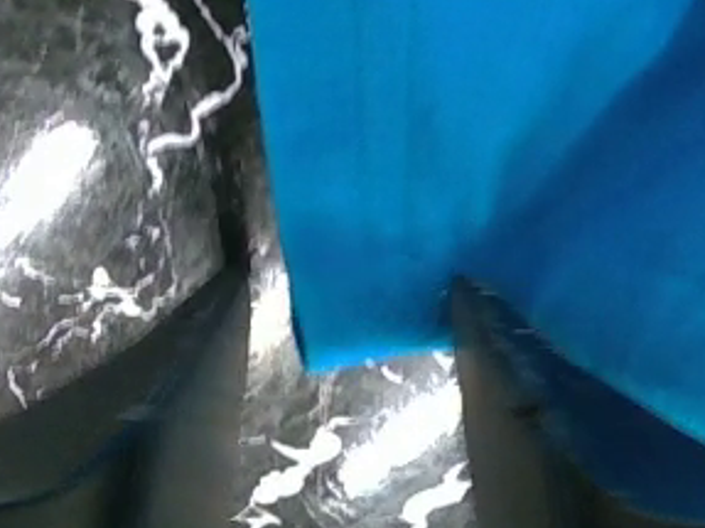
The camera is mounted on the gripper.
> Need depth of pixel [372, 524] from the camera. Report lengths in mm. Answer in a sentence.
The camera is separated from pixel [372, 524] by 218mm.
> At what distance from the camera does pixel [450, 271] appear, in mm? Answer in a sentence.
In camera coordinates, pixel [450, 271] has a depth of 149mm.
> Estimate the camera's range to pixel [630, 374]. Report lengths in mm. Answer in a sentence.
The image puts pixel [630, 374] at a depth of 129mm.
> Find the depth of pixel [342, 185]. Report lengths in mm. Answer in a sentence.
From the lens, pixel [342, 185] is about 135mm away.
